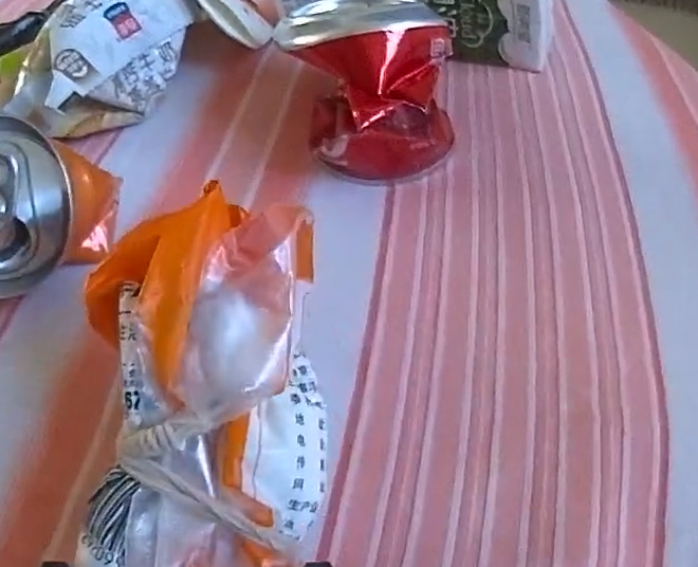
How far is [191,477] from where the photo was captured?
101mm

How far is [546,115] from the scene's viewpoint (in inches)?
9.43

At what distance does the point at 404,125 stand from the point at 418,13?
3.9 cm

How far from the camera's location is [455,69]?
0.264 metres

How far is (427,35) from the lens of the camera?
197 mm

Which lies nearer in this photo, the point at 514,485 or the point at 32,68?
the point at 514,485

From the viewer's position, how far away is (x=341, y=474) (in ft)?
0.482

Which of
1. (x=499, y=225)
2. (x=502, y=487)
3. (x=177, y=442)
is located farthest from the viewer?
(x=499, y=225)

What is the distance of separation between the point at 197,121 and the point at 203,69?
0.044 metres

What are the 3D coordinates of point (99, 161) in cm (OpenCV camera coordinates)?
(-9.1, -4.9, 23.4)

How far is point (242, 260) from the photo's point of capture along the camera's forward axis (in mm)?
111

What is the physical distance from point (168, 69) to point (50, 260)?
10.3 cm

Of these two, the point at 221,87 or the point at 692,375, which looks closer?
the point at 692,375

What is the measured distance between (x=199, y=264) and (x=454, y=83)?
0.183 meters

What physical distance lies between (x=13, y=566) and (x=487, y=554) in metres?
0.110

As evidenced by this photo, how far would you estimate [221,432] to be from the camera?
104mm

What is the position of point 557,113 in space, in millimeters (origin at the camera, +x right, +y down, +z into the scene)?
(82, -67, 240)

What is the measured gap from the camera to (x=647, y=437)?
15.1 cm

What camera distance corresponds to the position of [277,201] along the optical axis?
213 millimetres

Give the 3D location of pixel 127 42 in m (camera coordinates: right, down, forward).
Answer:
(-0.076, -0.092, 0.223)

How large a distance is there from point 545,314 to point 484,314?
18 millimetres

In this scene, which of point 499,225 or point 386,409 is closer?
point 386,409

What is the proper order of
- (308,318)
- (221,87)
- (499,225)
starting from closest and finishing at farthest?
1. (308,318)
2. (499,225)
3. (221,87)
